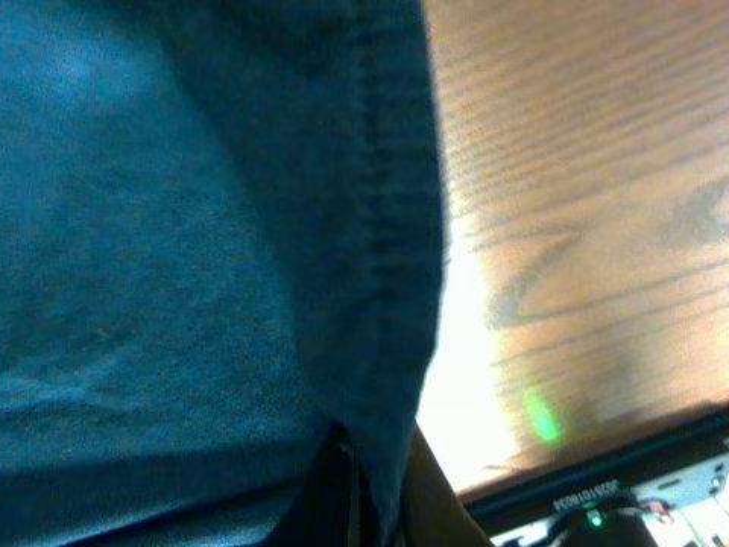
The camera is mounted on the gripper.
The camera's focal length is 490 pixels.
Prompt: How far away does point x=439, y=473 sit from the point where this was shot? Round it.
Response: approx. 0.07 m

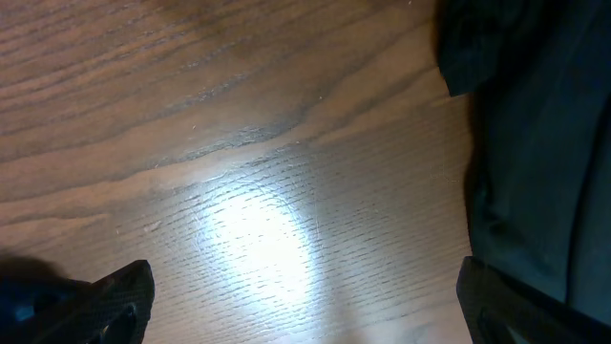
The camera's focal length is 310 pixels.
Prompt: How far away does point x=489, y=116 sit from the point where this was shot? Round it.
Response: approx. 0.17 m

